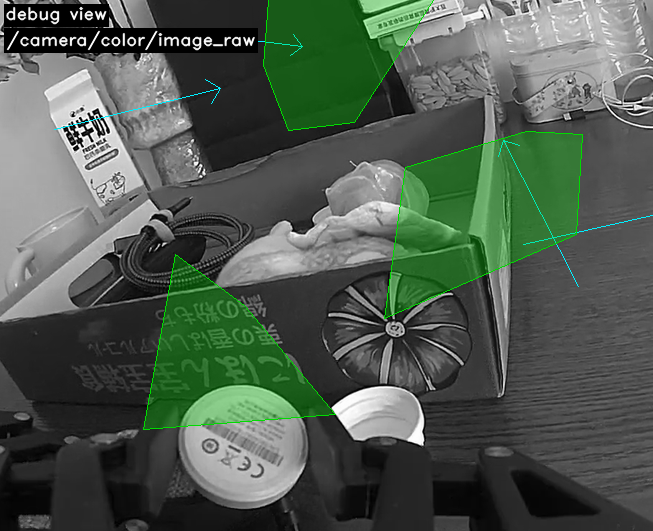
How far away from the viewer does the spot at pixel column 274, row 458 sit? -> Approx. 0.122 metres.
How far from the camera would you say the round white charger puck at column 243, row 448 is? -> Approx. 0.124 metres.
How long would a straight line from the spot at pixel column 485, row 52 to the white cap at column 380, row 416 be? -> Approx. 0.445 metres.
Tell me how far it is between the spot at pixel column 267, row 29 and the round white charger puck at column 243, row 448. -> Approx. 0.554 metres.
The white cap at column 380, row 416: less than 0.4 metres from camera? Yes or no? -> Yes.
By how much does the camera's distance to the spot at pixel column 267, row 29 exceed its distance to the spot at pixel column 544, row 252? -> Approx. 0.280 metres.
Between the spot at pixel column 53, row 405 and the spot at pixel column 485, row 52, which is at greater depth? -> The spot at pixel column 485, row 52.
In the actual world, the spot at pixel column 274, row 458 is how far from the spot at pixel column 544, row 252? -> Approx. 0.229 metres.
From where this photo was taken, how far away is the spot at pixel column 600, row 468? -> Approx. 0.159 metres.
